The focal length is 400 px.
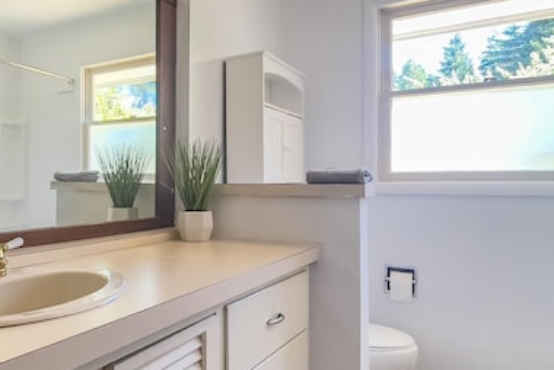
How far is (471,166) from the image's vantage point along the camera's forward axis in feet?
6.74

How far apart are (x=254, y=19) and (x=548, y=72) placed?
4.83 feet

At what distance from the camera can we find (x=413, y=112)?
2.21m

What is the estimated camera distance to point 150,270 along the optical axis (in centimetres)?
104

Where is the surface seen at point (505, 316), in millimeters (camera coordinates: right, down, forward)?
(1043, 604, 1899)

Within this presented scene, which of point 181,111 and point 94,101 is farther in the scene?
point 181,111

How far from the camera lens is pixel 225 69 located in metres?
1.95

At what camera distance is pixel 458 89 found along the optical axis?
6.87ft

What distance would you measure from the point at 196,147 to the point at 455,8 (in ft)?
5.02

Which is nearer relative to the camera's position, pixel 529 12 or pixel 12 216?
pixel 12 216

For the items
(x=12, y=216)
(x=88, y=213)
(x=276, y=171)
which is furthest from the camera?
(x=276, y=171)

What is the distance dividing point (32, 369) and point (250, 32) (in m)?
1.96

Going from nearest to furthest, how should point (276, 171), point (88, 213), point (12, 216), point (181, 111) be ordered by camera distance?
1. point (12, 216)
2. point (88, 213)
3. point (181, 111)
4. point (276, 171)

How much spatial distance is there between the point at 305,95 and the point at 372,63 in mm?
413

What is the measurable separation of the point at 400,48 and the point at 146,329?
2.07m

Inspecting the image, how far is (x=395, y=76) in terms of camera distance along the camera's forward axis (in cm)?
225

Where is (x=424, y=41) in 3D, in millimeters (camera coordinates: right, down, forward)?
(798, -783, 2200)

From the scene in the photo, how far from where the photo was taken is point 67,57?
1.35 meters

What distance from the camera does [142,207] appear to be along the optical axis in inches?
62.4

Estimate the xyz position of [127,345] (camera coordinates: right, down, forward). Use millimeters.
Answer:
(-262, 280, 690)

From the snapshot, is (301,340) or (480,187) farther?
(480,187)

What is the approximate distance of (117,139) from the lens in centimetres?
152

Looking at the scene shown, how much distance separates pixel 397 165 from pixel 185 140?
1.17 m
